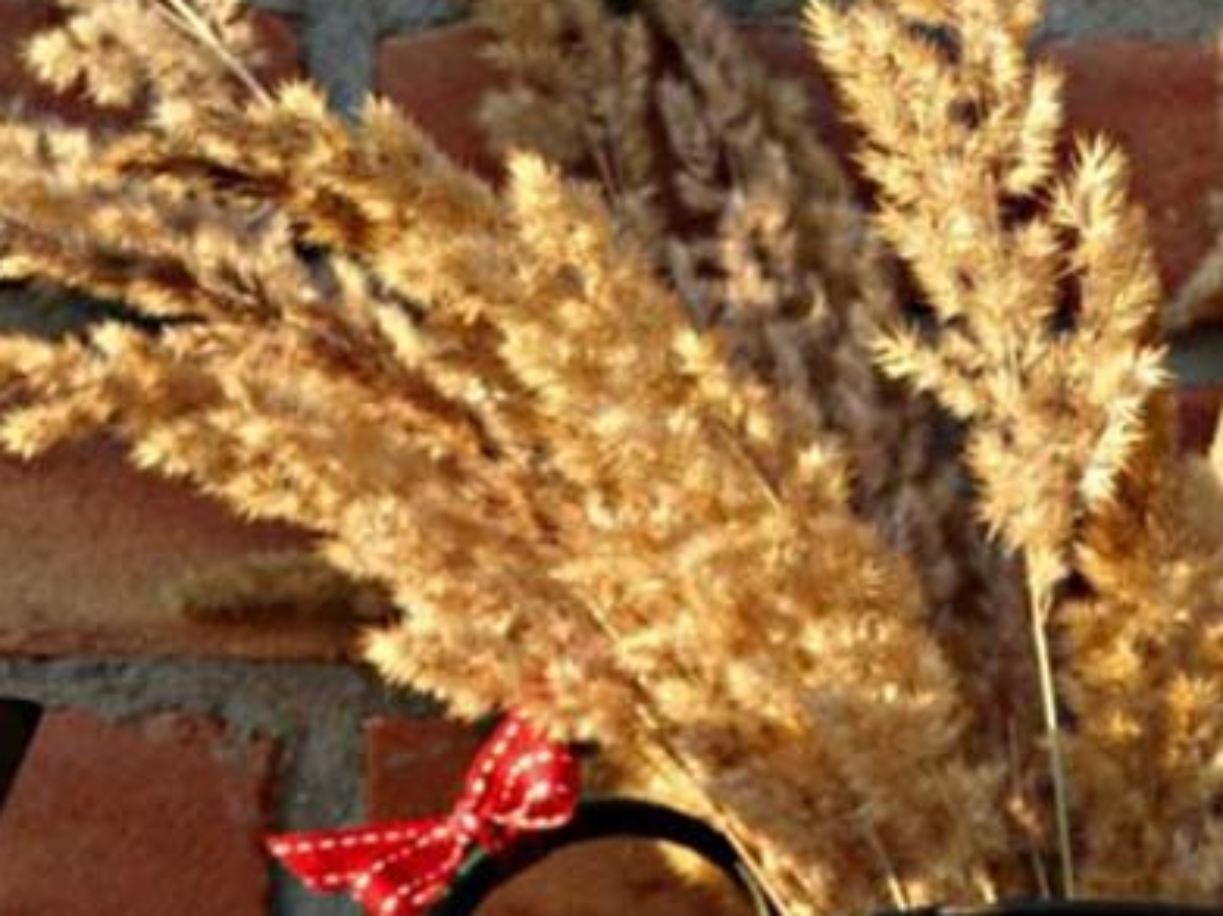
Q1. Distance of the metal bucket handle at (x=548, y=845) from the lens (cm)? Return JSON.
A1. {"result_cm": 87}

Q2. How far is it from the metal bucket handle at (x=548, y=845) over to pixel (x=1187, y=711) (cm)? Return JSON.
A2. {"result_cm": 10}

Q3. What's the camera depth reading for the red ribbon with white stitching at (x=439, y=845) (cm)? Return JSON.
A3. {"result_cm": 87}

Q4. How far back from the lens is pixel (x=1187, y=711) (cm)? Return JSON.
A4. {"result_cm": 86}

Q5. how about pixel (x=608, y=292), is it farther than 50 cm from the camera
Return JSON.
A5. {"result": true}

